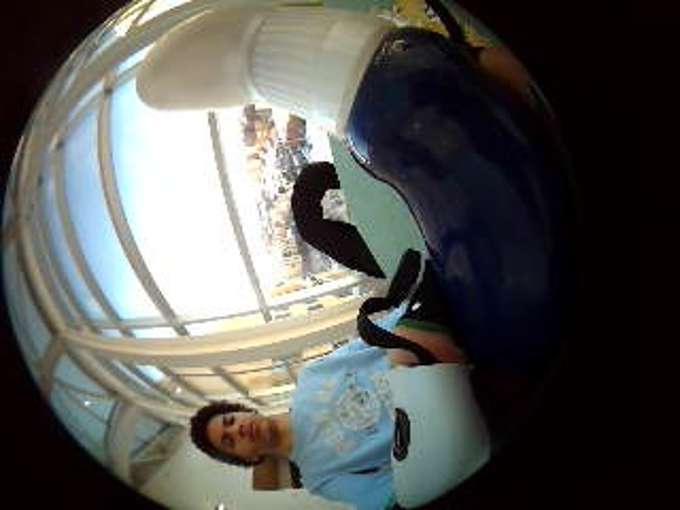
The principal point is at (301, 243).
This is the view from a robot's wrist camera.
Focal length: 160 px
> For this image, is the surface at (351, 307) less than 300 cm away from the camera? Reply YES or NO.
YES.
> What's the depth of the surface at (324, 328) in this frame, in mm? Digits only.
1372
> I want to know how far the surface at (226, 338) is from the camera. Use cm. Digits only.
142.7
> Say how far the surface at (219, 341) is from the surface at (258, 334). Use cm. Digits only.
41.7
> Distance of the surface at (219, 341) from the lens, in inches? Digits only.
55.5
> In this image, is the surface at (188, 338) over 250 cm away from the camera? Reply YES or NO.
NO.
